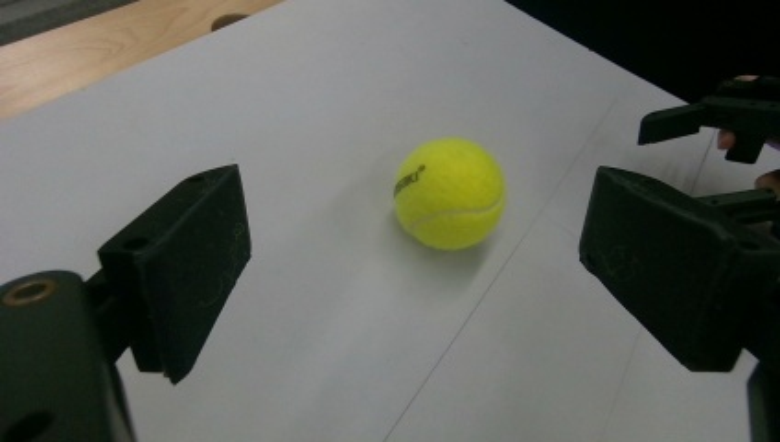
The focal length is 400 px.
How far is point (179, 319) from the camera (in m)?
0.07
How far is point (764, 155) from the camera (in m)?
0.39
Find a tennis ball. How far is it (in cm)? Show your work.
Position in the image: (447, 177)
Edge pixels: (448, 139), (448, 249)
Size in the image = 249 - 139 = 110 px
Physical size ~ 6.3 cm
Distance from the camera = focal length * physical size / size in the image = 400 * 6.3 / 110 = 22.9 cm
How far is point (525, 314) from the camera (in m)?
0.24
